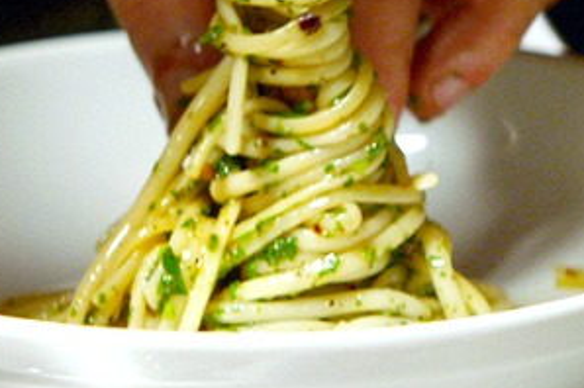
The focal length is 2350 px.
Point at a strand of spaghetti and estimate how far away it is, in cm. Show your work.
Pixel: (157, 177)
Opposite edges: (75, 308), (230, 63)
Apparent size = √((230 − 75)² + (308 − 63)²) = 290 px
True size ≈ 6.5 cm
Depth = focal length × true size / apparent size = 2350 × 6.5 / 290 = 52.7 cm
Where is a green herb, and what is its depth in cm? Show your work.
Pixel: (169, 277)
Opposite edges: (169, 247), (169, 296)
Apparent size = 296 − 247 = 49 px
True size ≈ 1.1 cm
Depth = focal length × true size / apparent size = 2350 × 1.1 / 49 = 52.8 cm
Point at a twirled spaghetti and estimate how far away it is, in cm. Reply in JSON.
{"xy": [279, 191], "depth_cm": 51.5}
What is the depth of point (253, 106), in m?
0.514
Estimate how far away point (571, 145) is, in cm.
63.0
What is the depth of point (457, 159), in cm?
64.6
